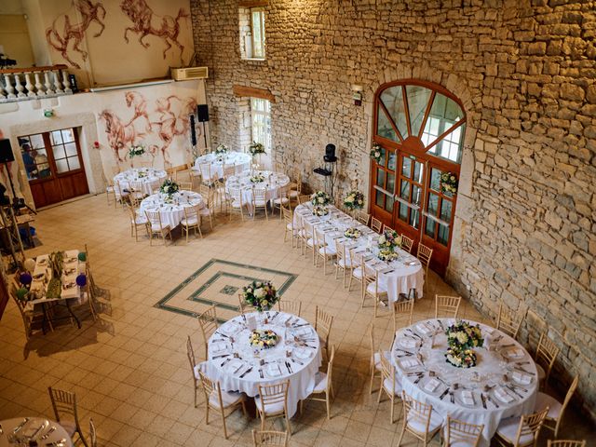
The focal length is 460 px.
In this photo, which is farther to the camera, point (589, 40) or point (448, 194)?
point (448, 194)

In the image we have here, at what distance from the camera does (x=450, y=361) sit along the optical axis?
593cm

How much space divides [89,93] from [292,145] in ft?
19.8

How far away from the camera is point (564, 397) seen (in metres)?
6.48

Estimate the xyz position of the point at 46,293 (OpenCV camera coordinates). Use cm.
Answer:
(-429, 120, 786)

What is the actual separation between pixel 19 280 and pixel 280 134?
8095mm

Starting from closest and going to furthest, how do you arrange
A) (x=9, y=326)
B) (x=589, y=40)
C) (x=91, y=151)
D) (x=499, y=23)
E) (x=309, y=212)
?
(x=589, y=40), (x=499, y=23), (x=9, y=326), (x=309, y=212), (x=91, y=151)

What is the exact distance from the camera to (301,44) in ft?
39.0

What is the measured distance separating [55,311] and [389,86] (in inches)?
315

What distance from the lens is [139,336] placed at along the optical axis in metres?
7.92

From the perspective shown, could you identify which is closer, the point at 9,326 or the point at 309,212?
the point at 9,326

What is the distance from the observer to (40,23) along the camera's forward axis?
12.3 m

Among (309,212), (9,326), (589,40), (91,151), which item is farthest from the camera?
(91,151)

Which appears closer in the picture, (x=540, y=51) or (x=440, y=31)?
(x=540, y=51)

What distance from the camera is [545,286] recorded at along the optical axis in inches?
263

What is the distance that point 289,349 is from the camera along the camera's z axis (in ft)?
20.6

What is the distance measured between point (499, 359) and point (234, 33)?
39.4 ft

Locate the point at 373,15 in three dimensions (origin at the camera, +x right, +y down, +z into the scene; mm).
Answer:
(1567, -4298, 9523)

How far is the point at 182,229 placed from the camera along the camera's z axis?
11.8 meters

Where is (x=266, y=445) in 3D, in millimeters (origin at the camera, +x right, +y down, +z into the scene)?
(-345, 2453, 5094)

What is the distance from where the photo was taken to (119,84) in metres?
14.2

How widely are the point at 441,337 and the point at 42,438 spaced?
512cm

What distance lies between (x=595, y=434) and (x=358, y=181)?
23.3 feet
